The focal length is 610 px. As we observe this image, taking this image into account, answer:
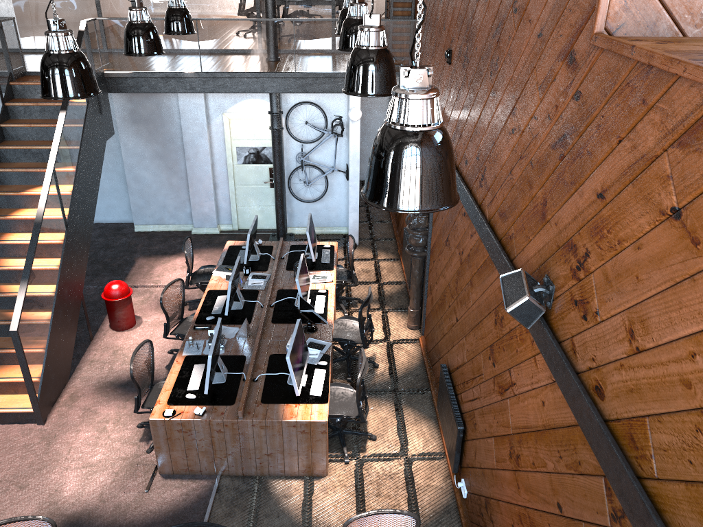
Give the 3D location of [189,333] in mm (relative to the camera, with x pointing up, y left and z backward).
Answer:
(-839, 1927, -7257)

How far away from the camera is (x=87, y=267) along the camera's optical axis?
1030 cm

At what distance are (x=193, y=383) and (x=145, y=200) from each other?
6.01m

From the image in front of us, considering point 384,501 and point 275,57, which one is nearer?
point 384,501

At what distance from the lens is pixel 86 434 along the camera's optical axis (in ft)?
22.2

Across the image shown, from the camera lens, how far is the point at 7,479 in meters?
6.18

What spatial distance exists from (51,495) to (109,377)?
6.17ft

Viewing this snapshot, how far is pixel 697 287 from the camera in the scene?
2.12m

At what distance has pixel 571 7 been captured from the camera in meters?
3.20

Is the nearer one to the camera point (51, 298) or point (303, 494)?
point (303, 494)

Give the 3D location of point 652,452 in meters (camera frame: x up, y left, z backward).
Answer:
(-0.76, -1.20, -2.43)

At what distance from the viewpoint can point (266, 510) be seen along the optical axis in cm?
588

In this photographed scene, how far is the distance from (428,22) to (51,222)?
528 centimetres

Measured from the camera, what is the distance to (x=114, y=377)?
25.2 ft

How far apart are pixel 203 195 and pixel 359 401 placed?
6.31 metres

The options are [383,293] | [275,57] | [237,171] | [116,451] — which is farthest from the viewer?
[237,171]

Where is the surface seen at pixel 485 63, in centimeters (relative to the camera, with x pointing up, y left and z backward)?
(163, -110, -497)

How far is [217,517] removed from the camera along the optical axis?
581 centimetres

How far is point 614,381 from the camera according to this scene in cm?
274

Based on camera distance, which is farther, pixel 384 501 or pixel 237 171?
pixel 237 171

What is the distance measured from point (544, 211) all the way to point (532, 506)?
6.17 feet

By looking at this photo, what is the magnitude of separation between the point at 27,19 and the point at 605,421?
11075 mm

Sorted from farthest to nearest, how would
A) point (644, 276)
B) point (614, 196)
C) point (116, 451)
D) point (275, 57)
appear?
1. point (275, 57)
2. point (116, 451)
3. point (614, 196)
4. point (644, 276)
